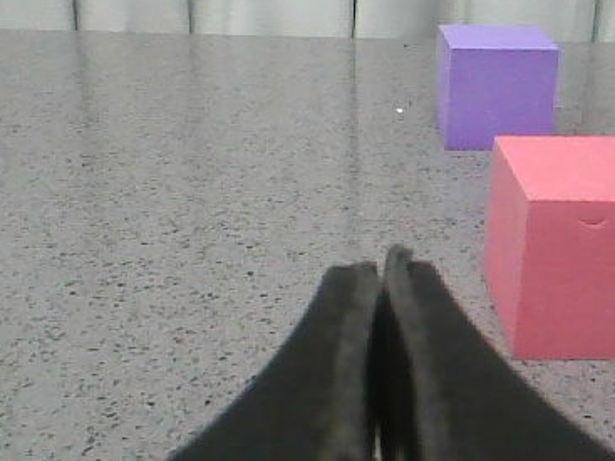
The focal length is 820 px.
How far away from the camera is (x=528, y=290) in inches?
10.74

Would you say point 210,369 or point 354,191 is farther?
point 354,191

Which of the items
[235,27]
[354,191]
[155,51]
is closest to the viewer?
[354,191]

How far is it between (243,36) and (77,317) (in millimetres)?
446

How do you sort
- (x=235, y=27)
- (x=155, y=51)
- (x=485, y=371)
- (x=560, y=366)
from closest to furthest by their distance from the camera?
1. (x=485, y=371)
2. (x=560, y=366)
3. (x=155, y=51)
4. (x=235, y=27)

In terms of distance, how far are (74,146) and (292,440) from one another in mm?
420

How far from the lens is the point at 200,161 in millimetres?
448

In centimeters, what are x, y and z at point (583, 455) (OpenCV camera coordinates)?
(2.4, 1.9, 7.2)

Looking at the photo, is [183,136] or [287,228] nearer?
[287,228]

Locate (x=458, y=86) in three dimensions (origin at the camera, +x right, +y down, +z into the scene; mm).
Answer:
(83, -79, 443)

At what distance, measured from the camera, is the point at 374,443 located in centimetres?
9.7

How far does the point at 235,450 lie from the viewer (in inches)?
2.94

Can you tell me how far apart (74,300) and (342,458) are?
0.876 feet

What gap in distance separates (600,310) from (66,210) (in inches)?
9.67

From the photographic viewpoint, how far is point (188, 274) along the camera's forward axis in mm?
340

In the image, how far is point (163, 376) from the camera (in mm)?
282

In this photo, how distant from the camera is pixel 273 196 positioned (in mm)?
407

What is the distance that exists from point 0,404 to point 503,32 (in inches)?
13.07

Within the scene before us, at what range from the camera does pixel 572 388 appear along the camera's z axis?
269 mm

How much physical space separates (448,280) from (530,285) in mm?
62

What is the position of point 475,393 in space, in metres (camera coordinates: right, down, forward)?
(0.017, 0.016, 0.083)

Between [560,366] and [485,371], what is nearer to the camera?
[485,371]

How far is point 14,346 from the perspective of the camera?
0.30 metres
